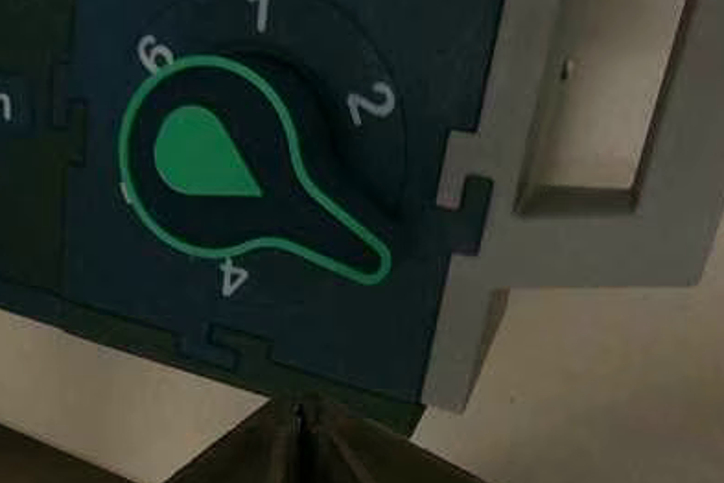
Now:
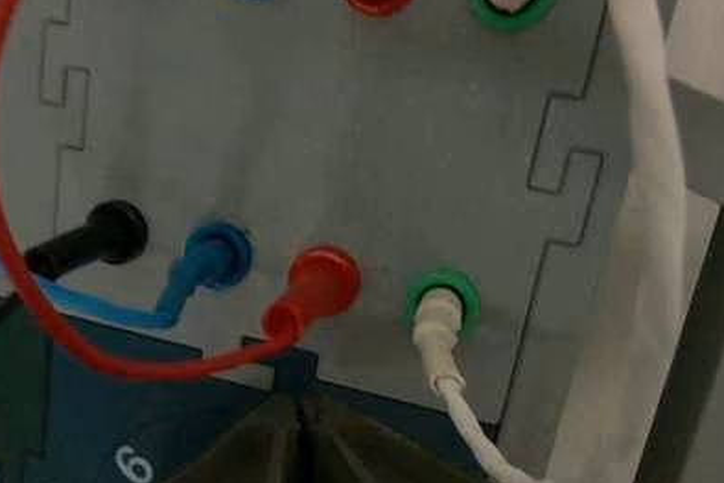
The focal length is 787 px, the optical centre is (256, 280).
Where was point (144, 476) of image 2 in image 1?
[164, 67]
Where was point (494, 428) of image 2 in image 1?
out of view
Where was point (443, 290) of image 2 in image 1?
out of view
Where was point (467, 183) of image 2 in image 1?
out of view
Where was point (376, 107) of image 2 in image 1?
out of view
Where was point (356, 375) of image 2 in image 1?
out of view
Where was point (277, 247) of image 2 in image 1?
out of view
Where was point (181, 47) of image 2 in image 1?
out of view
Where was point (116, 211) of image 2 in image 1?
out of view
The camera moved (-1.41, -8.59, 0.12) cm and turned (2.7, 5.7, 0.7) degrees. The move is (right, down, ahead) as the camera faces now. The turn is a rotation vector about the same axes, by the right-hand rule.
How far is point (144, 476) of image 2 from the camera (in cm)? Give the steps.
In image 1: (164, 67)
Lens distortion: small
Without the rotation = (164, 67) rotated by (-2.7, -5.7, -0.7) degrees = (83, 105)
Parallax in y = 105 - 476 = -371 px
Pixels from centre = 105 - 280 = -175 px
Depth = (focal length · move down - pixels from centre · move ahead) / parallax = (787 · (-8.59) - (-175) · 0.12) / (-371) = (-6760.33 - (-21)) / (-371) = -6739.33 / (-371) = 18.2 cm
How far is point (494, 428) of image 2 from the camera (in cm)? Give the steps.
In image 1: out of view, so can't triangulate
Estimated depth ≈ 15.2 cm
